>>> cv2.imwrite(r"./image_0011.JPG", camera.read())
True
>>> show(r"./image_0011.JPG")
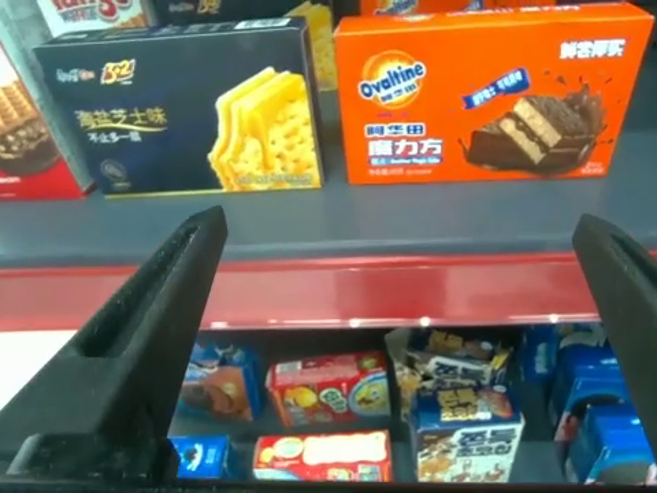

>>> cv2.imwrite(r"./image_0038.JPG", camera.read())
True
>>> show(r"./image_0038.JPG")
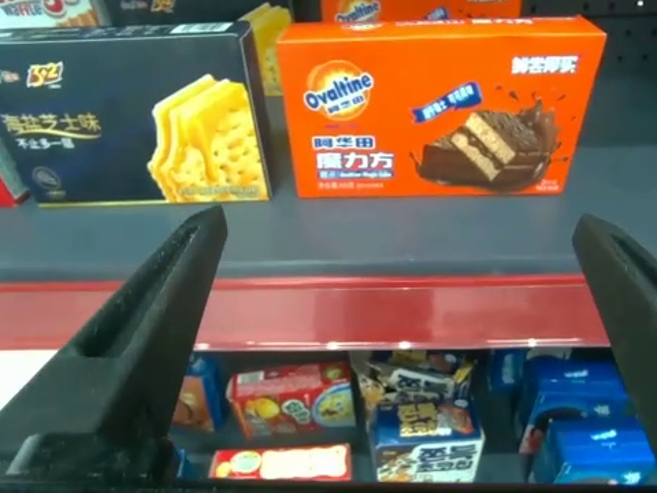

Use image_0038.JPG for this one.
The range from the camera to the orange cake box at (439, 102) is 25.4 centimetres.
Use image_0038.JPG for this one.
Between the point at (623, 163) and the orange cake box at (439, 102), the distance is 16.5 centimetres.
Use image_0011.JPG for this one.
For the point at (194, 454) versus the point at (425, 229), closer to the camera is the point at (425, 229).
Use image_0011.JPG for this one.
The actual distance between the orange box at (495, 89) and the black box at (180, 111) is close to 19.5 centimetres.
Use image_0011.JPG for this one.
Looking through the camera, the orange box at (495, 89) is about 26.2 centimetres away.
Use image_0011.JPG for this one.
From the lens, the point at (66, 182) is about 33.9 centimetres away.
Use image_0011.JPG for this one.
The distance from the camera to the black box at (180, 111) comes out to 29.1 centimetres.
